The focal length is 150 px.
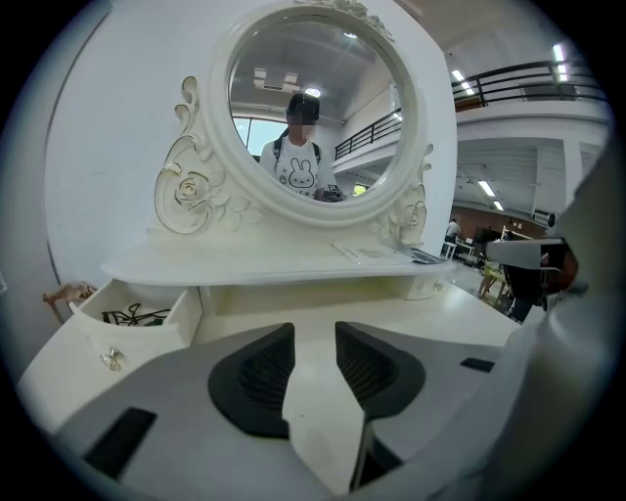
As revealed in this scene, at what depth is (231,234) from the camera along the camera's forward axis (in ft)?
0.839

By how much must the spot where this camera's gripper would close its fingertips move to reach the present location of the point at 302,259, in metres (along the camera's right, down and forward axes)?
(-0.022, -0.034, 0.123)

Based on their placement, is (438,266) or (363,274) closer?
(363,274)

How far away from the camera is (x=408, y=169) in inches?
11.97

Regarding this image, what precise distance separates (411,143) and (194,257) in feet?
1.745

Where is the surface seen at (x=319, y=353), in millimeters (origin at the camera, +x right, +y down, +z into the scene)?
(10, 139, 168)

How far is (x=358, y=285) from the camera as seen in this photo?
0.349 m

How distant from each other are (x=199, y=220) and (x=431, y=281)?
513mm

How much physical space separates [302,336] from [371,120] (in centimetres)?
605.4

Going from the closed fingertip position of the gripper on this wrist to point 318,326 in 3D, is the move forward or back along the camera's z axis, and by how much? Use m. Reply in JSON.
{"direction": "forward", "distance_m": 0.105}

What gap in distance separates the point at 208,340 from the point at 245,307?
82mm

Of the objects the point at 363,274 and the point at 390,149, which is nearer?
the point at 363,274

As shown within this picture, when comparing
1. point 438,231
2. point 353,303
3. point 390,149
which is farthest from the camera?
point 390,149

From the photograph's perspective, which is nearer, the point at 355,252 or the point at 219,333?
the point at 219,333

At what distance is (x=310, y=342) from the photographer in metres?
0.184

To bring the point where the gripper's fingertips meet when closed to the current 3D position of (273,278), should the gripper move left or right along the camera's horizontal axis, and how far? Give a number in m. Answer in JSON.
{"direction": "left", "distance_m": 0.056}

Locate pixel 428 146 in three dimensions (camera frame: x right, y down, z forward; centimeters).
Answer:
(32.7, -28.3, 29.7)

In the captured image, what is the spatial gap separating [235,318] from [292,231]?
186mm

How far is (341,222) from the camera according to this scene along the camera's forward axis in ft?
0.986

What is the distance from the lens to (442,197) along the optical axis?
1.491 feet

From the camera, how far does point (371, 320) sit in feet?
0.774

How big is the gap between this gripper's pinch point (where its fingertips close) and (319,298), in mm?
181

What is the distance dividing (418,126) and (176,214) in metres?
0.589

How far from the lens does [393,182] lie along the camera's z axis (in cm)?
30.8

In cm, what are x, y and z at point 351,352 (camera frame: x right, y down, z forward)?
(2.6, 6.8, 8.2)

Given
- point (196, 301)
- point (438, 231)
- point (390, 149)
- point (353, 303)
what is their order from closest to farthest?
point (196, 301) → point (353, 303) → point (438, 231) → point (390, 149)

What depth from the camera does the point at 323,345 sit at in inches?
7.12
